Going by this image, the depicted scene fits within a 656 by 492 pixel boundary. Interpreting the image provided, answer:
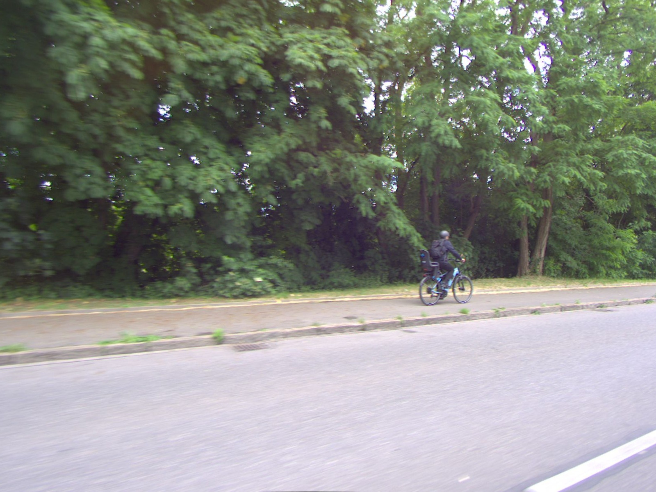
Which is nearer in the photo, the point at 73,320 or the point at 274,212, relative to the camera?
the point at 73,320

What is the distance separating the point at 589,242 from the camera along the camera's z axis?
2059cm

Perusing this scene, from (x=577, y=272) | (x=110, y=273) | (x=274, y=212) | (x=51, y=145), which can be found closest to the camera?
(x=51, y=145)

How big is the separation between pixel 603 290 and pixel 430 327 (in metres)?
10.5

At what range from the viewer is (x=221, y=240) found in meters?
10.4

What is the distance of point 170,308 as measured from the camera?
7965 millimetres

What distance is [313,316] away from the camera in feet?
25.6

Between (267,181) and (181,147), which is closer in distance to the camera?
(181,147)

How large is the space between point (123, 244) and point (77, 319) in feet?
17.5

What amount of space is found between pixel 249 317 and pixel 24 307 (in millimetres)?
4051

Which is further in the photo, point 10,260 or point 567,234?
point 567,234

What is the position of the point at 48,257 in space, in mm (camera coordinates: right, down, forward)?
(-6090, 238, 8569)

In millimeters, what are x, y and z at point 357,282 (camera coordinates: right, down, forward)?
(976, 1175, 13654)

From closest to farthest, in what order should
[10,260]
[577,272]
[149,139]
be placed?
[149,139], [10,260], [577,272]

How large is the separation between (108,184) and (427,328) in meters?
6.91

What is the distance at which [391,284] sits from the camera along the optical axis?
12618 millimetres

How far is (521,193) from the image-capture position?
14.7 m

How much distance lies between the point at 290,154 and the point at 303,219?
2.60 metres

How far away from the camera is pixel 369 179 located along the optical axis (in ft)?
35.9

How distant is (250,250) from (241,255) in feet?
1.01

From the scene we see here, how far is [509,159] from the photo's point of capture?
43.1 ft

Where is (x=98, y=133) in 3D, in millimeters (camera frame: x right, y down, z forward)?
(-4483, -2118, 7724)

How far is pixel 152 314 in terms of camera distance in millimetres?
7280
